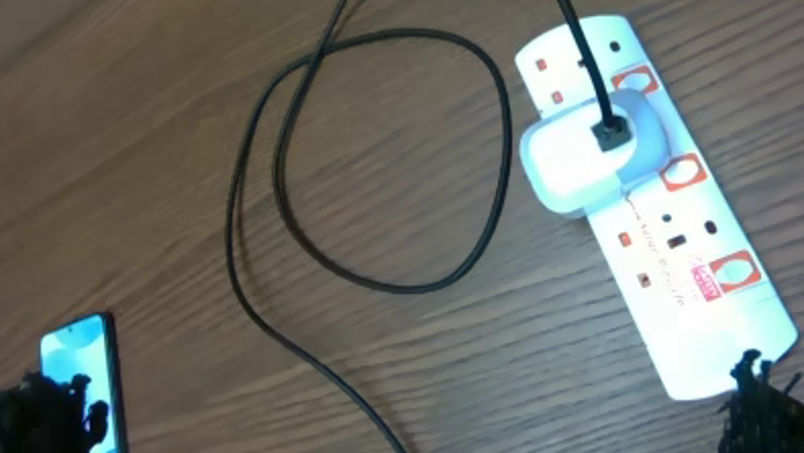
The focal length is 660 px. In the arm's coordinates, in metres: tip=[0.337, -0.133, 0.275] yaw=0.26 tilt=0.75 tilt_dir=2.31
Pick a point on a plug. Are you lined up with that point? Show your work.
Plug: pixel (576, 158)
Where the gripper would land if lowered vertically: (628, 348)
Error right in the image ≈ -0.013 m
Error up in the image ≈ 0.092 m
Image right, in the arm's axes = (cos(yaw), sin(yaw)) = (cos(0.26), sin(0.26)) = (0.966, 0.257)
Image up, in the arm's axes = (-sin(yaw), cos(yaw)) = (-0.257, 0.966)
Move = error right * image right + error up * image up = -0.013 * (0.966, 0.257) + 0.092 * (-0.257, 0.966) = (-0.036, 0.086) m
Goal = tip + move = (0.337, -0.133) + (-0.036, 0.086) = (0.301, -0.047) m
Length of the move = sqrt((-0.036)^2 + 0.086^2) = 0.093 m
Lined up (within 0.02 m)? 0.093 >= 0.02, so no
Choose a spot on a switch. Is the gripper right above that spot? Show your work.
Switch: pixel (682, 176)
Where the gripper would land if lowered vertically: (628, 348)
Error right in the image ≈ 0.034 m
Error up in the image ≈ 0.086 m
Image right, in the arm's axes = (cos(yaw), sin(yaw)) = (cos(0.26), sin(0.26)) = (0.966, 0.257)
Image up, in the arm's axes = (-sin(yaw), cos(yaw)) = (-0.257, 0.966)
Move = error right * image right + error up * image up = 0.034 * (0.966, 0.257) + 0.086 * (-0.257, 0.966) = (0.011, 0.092) m
Goal = tip + move = (0.337, -0.133) + (0.011, 0.092) = (0.348, -0.041) m
Length of the move = sqrt(0.011^2 + 0.092^2) = 0.093 m
Lined up (within 0.02 m)? 0.093 >= 0.02, so no
